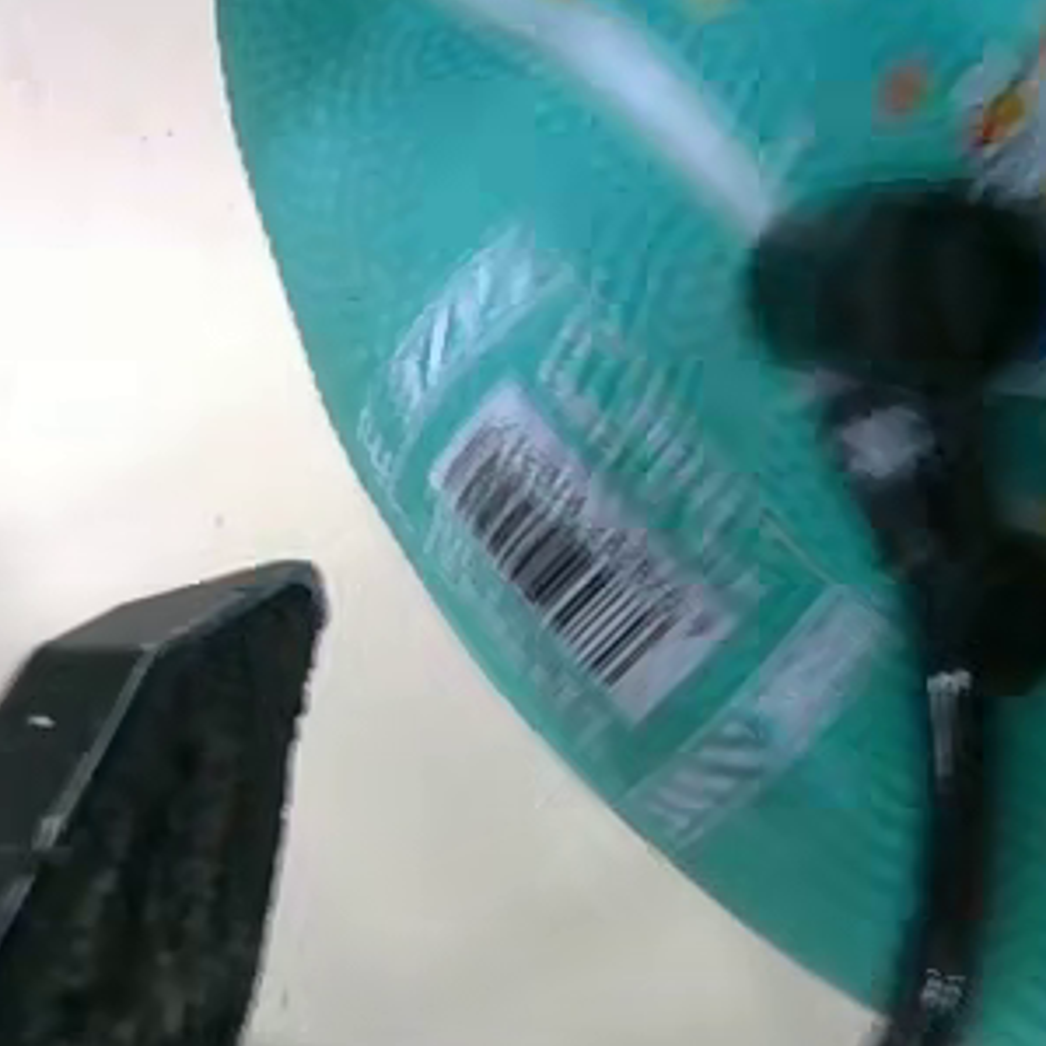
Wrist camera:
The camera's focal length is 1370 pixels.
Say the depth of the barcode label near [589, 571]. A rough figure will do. 13 cm.
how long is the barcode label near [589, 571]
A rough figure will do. 3 cm.
